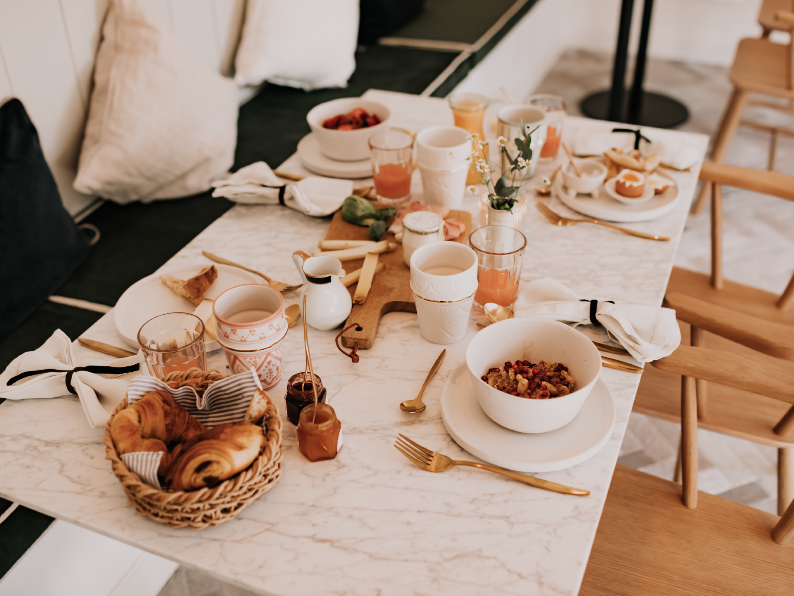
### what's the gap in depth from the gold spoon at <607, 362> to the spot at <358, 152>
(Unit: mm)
Roughly 436 millimeters

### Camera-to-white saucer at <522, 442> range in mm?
Roughly 950 millimeters

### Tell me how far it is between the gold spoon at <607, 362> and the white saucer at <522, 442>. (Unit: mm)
Roughly 177 millimeters

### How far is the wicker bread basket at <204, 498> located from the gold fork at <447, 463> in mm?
Roughly 250 millimeters

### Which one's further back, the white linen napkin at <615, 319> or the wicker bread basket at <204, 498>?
The white linen napkin

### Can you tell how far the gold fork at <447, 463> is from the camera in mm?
Roughly 941 millimeters

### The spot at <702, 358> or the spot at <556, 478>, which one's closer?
The spot at <556, 478>

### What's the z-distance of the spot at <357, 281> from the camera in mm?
Roughly 1192 millimeters

